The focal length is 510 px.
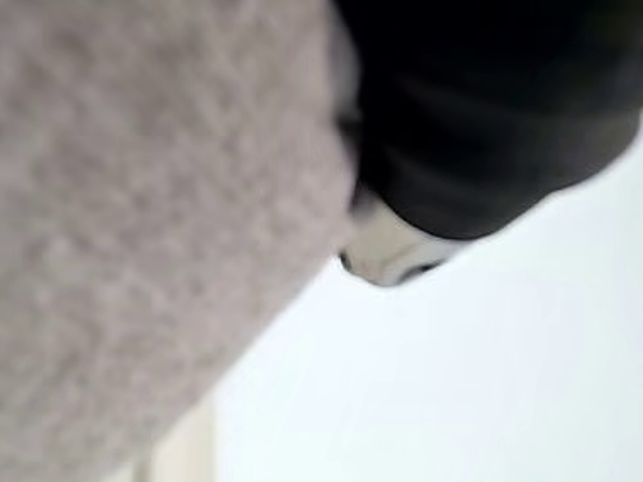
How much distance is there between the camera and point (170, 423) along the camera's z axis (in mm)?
80

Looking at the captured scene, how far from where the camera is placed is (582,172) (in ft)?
0.220

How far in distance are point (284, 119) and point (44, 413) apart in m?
0.047

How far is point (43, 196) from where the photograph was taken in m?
0.049

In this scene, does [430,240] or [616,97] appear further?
[430,240]

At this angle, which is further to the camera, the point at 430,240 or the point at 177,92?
the point at 430,240

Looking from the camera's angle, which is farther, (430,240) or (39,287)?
(430,240)

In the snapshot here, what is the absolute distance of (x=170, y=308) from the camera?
67 millimetres

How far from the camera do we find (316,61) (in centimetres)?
6.7

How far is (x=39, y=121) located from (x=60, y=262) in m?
0.014

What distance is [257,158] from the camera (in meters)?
0.067

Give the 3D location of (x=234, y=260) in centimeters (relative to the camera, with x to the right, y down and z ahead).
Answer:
(-1.2, 0.3, 7.2)

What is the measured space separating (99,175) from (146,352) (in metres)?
0.027

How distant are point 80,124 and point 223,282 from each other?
1.20 inches

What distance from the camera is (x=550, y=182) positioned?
0.222 ft

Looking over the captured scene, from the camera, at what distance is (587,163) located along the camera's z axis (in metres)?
0.066

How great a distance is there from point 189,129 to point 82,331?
2.7 cm

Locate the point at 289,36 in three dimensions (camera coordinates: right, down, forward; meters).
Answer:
(-0.004, -0.025, 0.063)

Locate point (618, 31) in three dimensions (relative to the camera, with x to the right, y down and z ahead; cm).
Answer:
(2.9, -2.0, 5.3)

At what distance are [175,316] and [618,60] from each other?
5.9 centimetres

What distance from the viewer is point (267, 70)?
0.063 m
